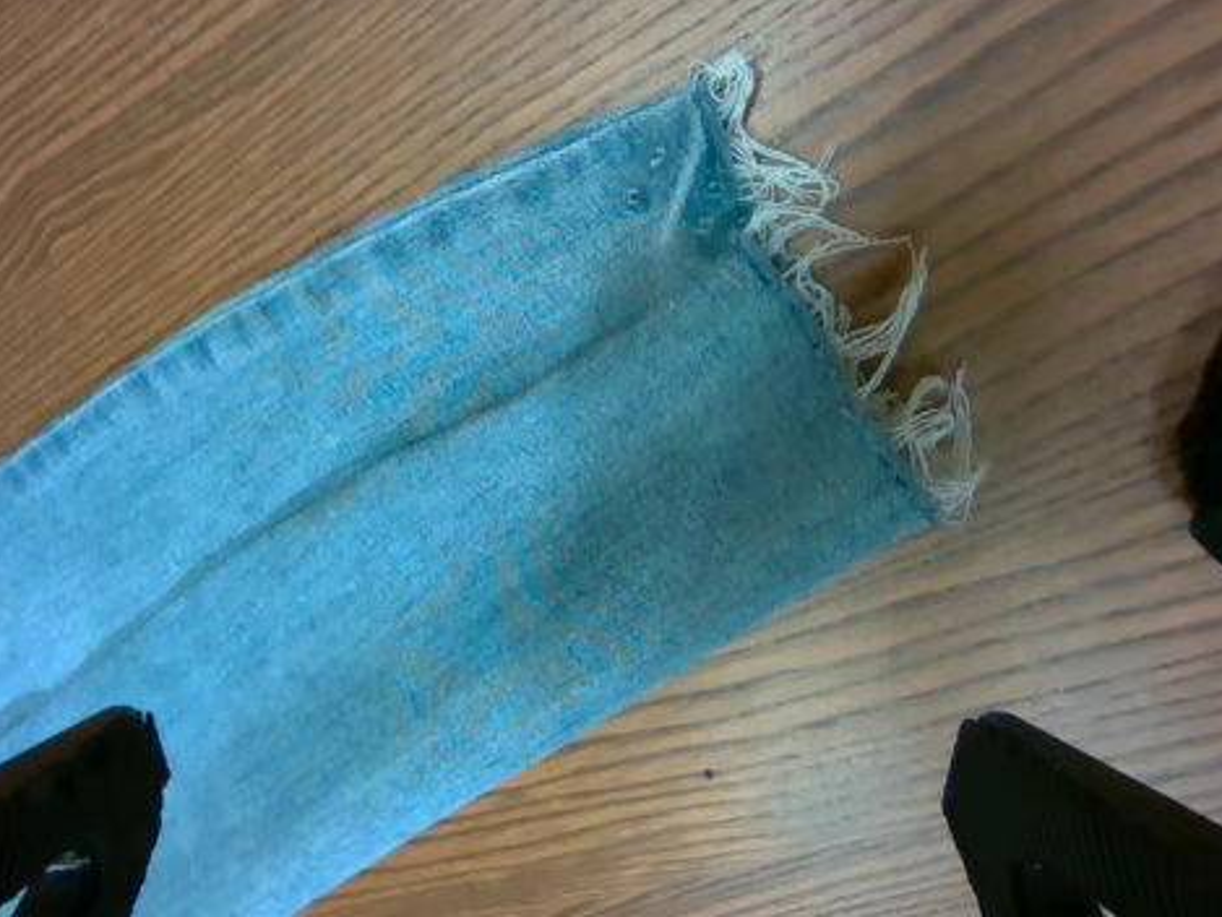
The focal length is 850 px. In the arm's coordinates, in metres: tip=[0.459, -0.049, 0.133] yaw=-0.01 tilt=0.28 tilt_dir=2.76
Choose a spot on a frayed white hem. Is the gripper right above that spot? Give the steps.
Frayed white hem: at (850, 319)
Where the gripper would land: (692, 413)
Offset right in the image: about 0.036 m
Offset up in the image: about 0.026 m
Image right, in the arm's axes = (cos(yaw), sin(yaw)) = (cos(-0.01), sin(-0.01)) = (1.000, -0.010)
Image up, in the arm's axes = (-sin(yaw), cos(yaw)) = (0.010, 1.000)
Move = offset right * image right + offset up * image up = 0.036 * (1.000, -0.010) + 0.026 * (0.010, 1.000) = (0.036, 0.026) m
New position = tip + move = (0.459, -0.049) + (0.036, 0.026) = (0.495, -0.023) m
Length of the move = sqrt(0.036^2 + 0.026^2) = 0.044 m
Lined up (within 0.02 m)? 0.044 >= 0.02, so no
